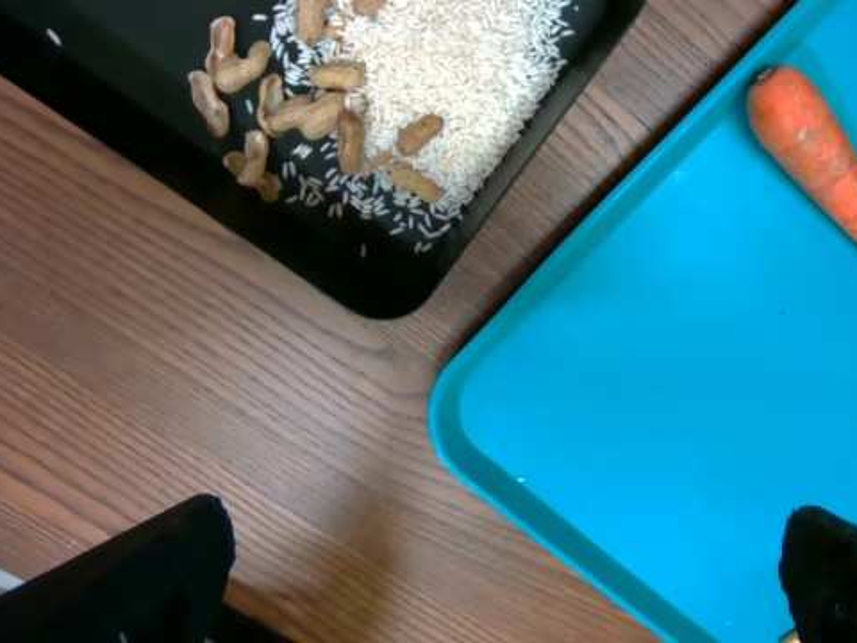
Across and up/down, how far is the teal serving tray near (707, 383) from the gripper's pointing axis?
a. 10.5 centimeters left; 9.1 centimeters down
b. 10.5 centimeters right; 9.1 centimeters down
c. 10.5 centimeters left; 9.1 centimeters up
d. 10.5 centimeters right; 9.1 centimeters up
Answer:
b. 10.5 centimeters right; 9.1 centimeters down
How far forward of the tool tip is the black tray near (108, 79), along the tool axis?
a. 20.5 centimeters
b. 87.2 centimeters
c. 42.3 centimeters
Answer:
a. 20.5 centimeters
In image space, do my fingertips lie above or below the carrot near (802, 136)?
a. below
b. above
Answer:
a. below
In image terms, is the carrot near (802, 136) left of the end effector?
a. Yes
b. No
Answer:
b. No
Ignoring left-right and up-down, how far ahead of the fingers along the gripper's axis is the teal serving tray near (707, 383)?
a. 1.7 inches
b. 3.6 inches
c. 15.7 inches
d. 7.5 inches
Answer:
d. 7.5 inches
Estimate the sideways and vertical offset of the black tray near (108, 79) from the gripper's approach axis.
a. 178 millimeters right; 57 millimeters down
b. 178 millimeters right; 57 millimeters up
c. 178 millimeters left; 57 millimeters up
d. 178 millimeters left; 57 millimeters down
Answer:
c. 178 millimeters left; 57 millimeters up
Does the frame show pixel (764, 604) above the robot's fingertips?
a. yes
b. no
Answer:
b. no
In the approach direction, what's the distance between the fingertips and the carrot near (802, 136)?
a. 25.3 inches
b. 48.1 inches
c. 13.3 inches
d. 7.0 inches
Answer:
d. 7.0 inches
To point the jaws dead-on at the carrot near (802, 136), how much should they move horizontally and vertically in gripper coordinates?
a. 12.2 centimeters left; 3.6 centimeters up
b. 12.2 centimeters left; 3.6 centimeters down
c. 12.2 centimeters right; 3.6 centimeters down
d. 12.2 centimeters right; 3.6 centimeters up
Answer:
d. 12.2 centimeters right; 3.6 centimeters up
